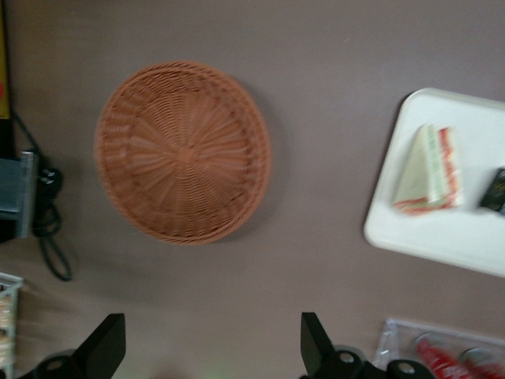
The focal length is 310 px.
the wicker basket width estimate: 28.7 cm
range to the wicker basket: 53.0 cm
